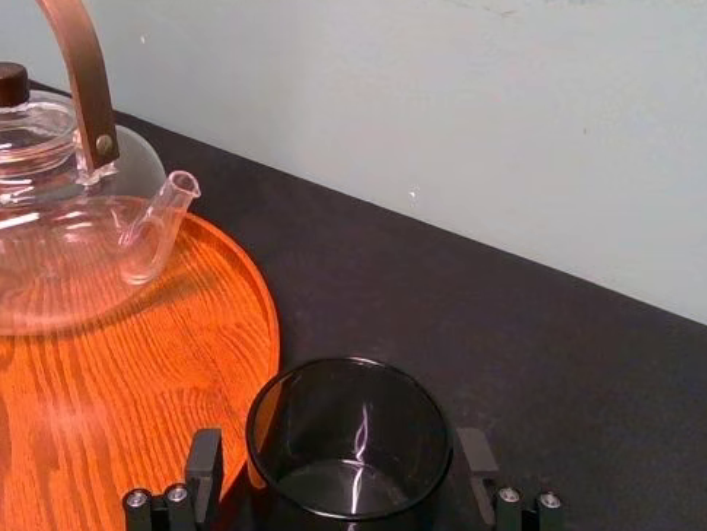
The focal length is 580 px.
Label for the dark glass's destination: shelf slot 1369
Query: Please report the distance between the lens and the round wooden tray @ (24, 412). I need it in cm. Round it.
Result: 24 centimetres
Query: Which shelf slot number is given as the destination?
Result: The destination is shelf slot 1369.
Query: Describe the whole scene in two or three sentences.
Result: A clear glass teapot with a brown handle sits on an orange-brown wooden tray on a black surface. A dark, see-through glass stands in the foreground between the two black fingers of a gripper. Behind the surface is a plain, pale grey wall.
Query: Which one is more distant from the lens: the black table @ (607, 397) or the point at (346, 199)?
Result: the point at (346, 199)
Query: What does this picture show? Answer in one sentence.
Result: It shows a gripper's fingers on either side of a dark glass, with a clear teapot on a wooden tray nearby.
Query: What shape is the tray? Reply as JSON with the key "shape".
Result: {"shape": "round"}
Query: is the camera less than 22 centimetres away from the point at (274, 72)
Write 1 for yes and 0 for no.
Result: 0
